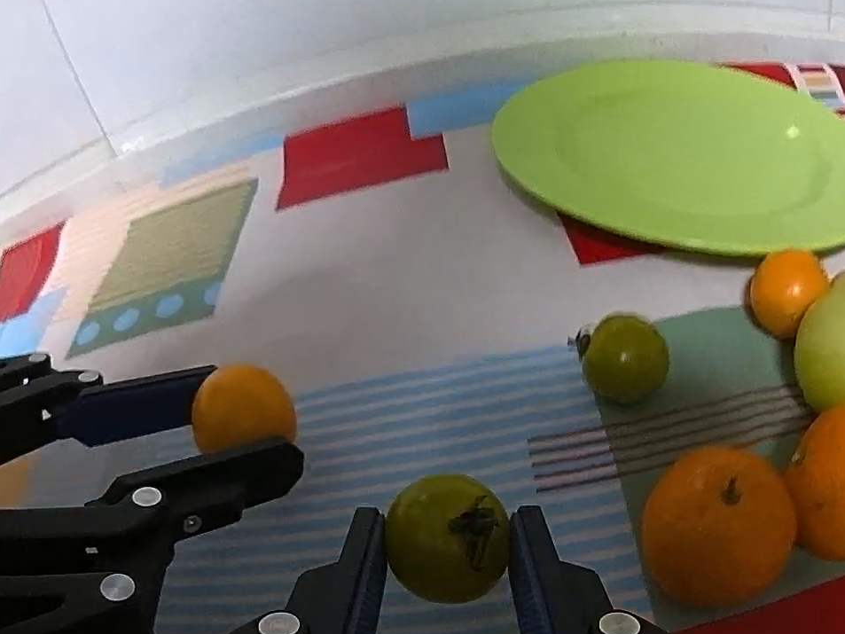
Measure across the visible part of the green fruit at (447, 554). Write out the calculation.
Actual span: about 2.9 cm
Edge pixels: (447, 473), (447, 604)
Apparent span = 604 - 473 = 131 px
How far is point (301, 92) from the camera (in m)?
0.331
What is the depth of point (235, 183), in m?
0.334
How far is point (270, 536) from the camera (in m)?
0.166
